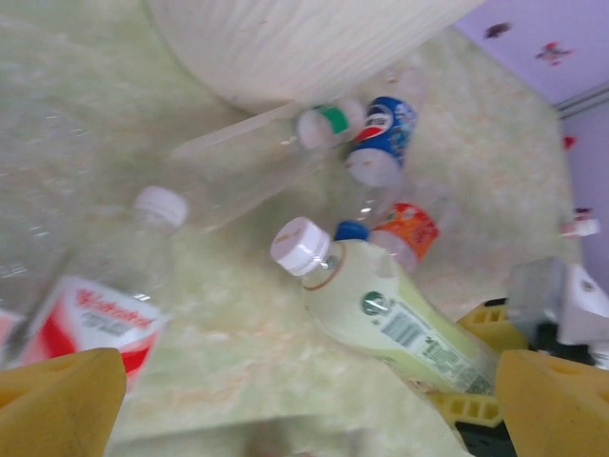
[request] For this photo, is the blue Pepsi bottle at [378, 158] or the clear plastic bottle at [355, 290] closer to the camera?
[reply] the clear plastic bottle
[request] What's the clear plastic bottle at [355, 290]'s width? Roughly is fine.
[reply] 5 cm
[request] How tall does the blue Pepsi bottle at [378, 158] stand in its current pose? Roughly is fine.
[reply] 6 cm
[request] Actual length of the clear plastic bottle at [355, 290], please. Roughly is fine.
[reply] 15 cm
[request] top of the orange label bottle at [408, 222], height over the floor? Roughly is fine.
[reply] 6 cm
